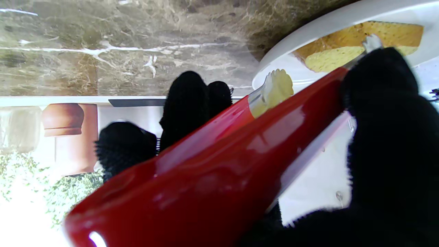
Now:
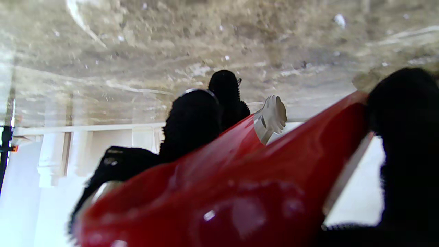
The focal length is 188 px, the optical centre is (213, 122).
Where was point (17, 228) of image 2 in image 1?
out of view
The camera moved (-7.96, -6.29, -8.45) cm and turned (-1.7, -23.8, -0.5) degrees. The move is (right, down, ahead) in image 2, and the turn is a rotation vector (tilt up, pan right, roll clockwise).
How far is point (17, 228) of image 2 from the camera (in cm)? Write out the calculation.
Match in image 1: out of view, so can't triangulate
Depth ≈ 59.6 cm
